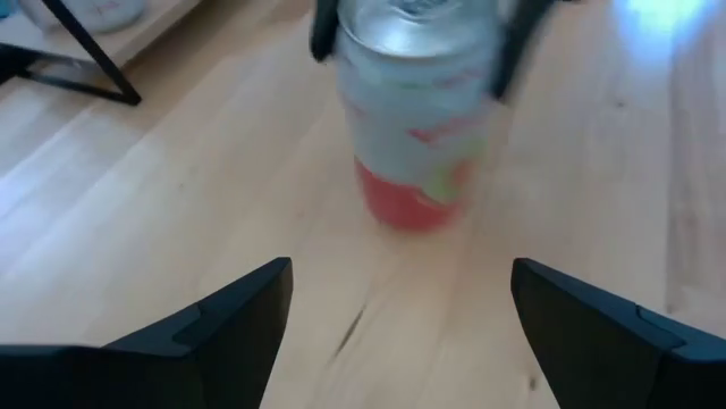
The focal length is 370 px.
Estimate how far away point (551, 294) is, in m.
0.09
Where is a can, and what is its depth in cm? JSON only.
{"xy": [414, 44], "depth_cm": 12.1}
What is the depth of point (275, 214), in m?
0.24
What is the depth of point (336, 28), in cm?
13.4
